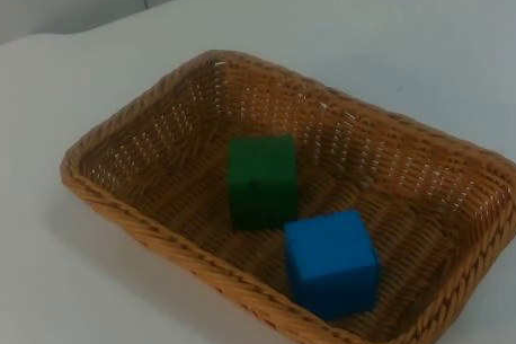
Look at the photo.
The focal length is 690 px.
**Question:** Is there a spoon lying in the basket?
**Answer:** No, there is no spoon in the basket.

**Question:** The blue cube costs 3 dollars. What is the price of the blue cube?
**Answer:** 3 dollars

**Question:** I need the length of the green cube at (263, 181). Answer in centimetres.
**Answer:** 6.9 centimetres

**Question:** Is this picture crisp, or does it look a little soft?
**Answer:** It looks a little soft and slightly blurry.

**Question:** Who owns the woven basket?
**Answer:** Can't tell from the photo.

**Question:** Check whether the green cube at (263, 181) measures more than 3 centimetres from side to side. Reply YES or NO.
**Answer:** YES

